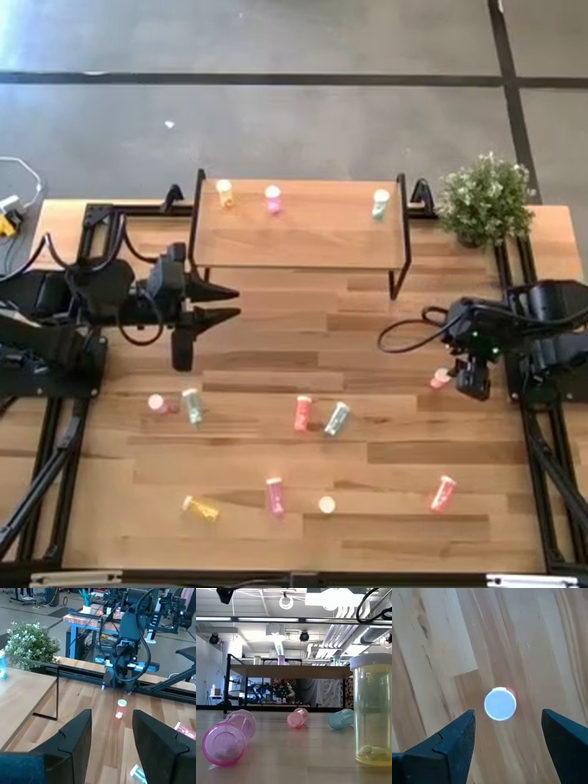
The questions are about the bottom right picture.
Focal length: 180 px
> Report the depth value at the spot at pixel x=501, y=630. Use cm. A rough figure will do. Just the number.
20
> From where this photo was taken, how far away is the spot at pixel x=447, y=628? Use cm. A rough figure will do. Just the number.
21
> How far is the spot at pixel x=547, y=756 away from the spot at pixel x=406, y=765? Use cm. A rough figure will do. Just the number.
19
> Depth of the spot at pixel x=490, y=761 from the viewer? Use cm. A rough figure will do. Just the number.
21
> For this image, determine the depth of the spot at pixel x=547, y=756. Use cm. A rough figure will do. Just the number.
20
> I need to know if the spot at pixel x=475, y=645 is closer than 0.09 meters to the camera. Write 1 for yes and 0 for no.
0
